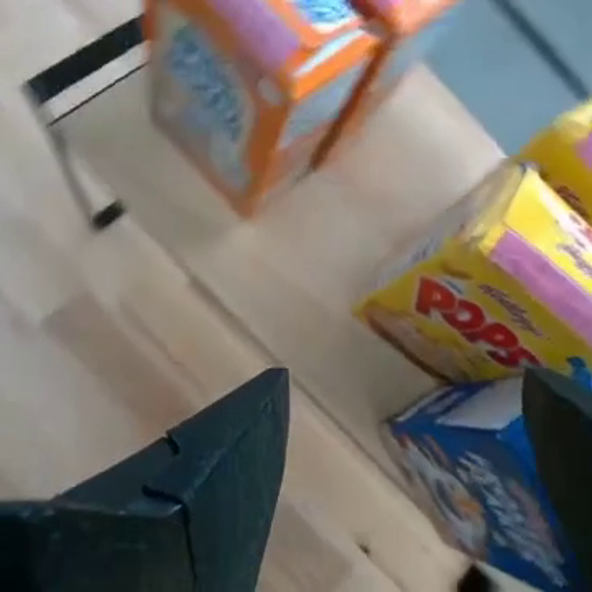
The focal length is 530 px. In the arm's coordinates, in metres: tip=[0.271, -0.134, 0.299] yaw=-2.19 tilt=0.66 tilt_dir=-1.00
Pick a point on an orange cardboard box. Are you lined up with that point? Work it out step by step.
Orange cardboard box: at (259, 63)
Going straight down, the gripper lands at: (258, 419)
Gap right in the image ~ -0.032 m
Gap up in the image ~ 0.104 m
Image right, in the arm's axes = (cos(yaw), sin(yaw)) = (cos(-2.19), sin(-2.19)) = (-0.580, -0.814)
Image up, in the arm's axes = (-sin(yaw), cos(yaw)) = (0.814, -0.580)
Move = gap right * image right + gap up * image up = -0.032 * (-0.580, -0.814) + 0.104 * (0.814, -0.580) = (0.103, -0.034) m
New position = tip + move = (0.271, -0.134) + (0.103, -0.034) = (0.374, -0.168) m
Length of the move = sqrt(0.103**2 + (-0.034)**2) = 0.108 m
Lined up (within 0.02 m)? 0.108 >= 0.02, so no
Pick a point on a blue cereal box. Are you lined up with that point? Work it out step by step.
Blue cereal box: at (462, 453)
Going straight down, the gripper lands at: (258, 419)
Gap right in the image ~ 0.055 m
Gap up in the image ~ -0.016 m
Image right, in the arm's axes = (cos(yaw), sin(yaw)) = (cos(-2.19), sin(-2.19)) = (-0.580, -0.814)
Image up, in the arm's axes = (-sin(yaw), cos(yaw)) = (0.814, -0.580)
Move = gap right * image right + gap up * image up = 0.055 * (-0.580, -0.814) + (-0.016) * (0.814, -0.580) = (-0.045, -0.035) m
New position = tip + move = (0.271, -0.134) + (-0.045, -0.035) = (0.226, -0.169) m
Length of the move = sqrt((-0.045)**2 + (-0.035)**2) = 0.057 m
Lined up (within 0.02 m)? 0.057 >= 0.02, so no
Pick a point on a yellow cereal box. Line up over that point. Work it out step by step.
Yellow cereal box: at (510, 295)
Going straight down, the gripper lands at: (258, 419)
Gap right in the image ~ 0.061 m
Gap up in the image ~ 0.039 m
Image right, in the arm's axes = (cos(yaw), sin(yaw)) = (cos(-2.19), sin(-2.19)) = (-0.580, -0.814)
Image up, in the arm's axes = (-sin(yaw), cos(yaw)) = (0.814, -0.580)
Move = gap right * image right + gap up * image up = 0.061 * (-0.580, -0.814) + 0.039 * (0.814, -0.580) = (-0.004, -0.072) m
New position = tip + move = (0.271, -0.134) + (-0.004, -0.072) = (0.267, -0.206) m
Length of the move = sqrt((-0.004)**2 + (-0.072)**2) = 0.072 m
Lined up already (within 0.02 m)? 0.072 >= 0.02, so no
